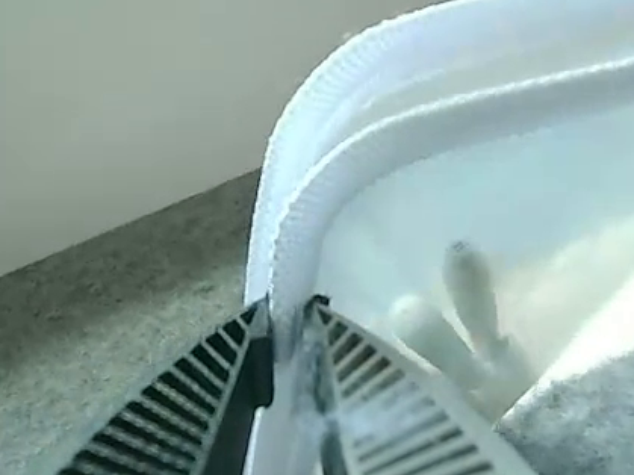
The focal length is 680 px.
1. What's the z-distance of the point at 171,433 from the camera?
A. 0.099 metres
B. 0.191 metres
C. 0.026 metres
D. 0.051 metres
A.
2. Where along the depth axis is the point at 533,431, counting from the camera?
A. 0.305 metres
B. 1.464 metres
C. 0.139 metres
D. 0.668 metres
A.
3. Next, the distance between the point at 321,50 and the point at 211,425.
A. 0.230 metres
B. 0.411 metres
B.
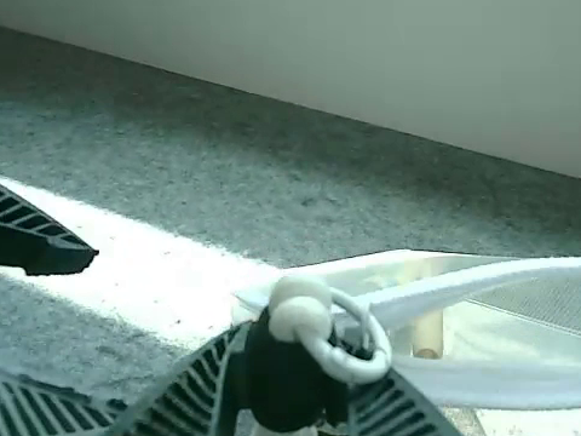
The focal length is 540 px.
4. What's the z-distance of the point at 207,390 from the camera?
A. 0.027 metres
B. 0.051 metres
C. 0.098 metres
C.
5. Where along the depth axis is the pale wall @ 404,33, counting from the camera?
A. 0.236 metres
B. 0.453 metres
C. 1.672 metres
D. 0.870 metres
B.
6. Next, the distance between the point at 122,345 and the point at 207,390.
A. 0.319 metres
B. 0.226 metres
B.
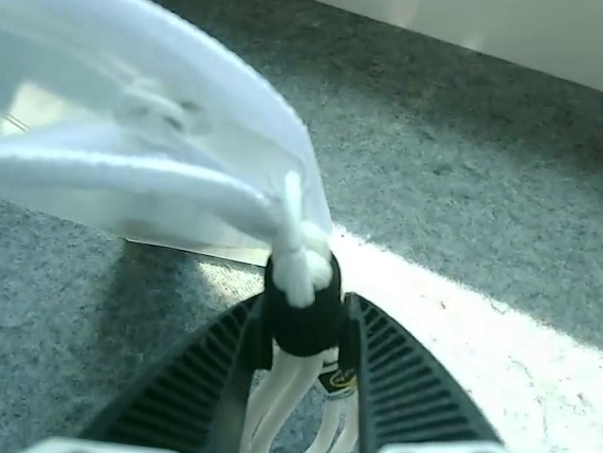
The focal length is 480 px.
7. What's the z-distance of the point at 373,72 from the camera?
A. 0.370 metres
B. 0.745 metres
A.
8. Where along the depth axis is the point at 389,82, counting from the camera?
A. 0.702 metres
B. 0.363 metres
B.
9. Next, the distance between the point at 389,82 and the black zipper slider @ 299,323.
A. 0.287 metres
B. 1.157 metres
C. 0.143 metres
D. 0.577 metres
A.
